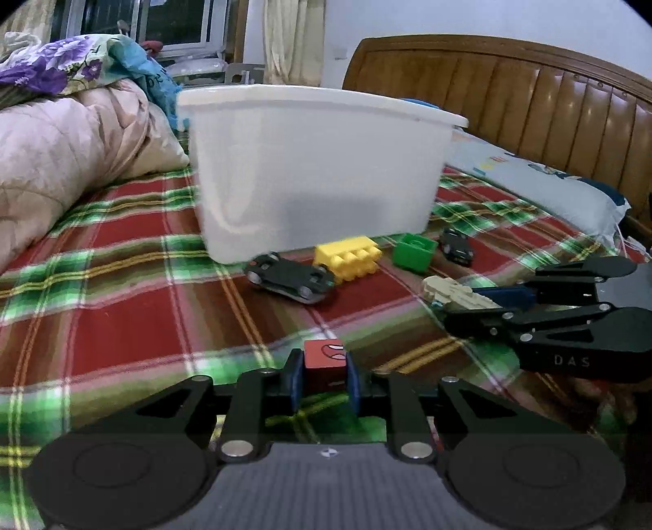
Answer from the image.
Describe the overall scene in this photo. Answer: A bed with a plaid cover and a brown padded headboard holds a large white plastic tub and a few small toys, including toy cars and building blocks. Black gripper jaws hold a red block in the foreground, and another black gripper reaches in from the right. Crumpled bedding and a window are visible at the left.
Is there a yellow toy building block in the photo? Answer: Yes, a yellow building block is lying on the bed.
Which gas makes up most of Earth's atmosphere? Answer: Nitrogen
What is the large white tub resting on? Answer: The plaid bed cover
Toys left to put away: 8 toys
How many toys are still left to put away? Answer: 8 toys
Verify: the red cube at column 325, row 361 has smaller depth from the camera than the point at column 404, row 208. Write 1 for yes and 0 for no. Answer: 1
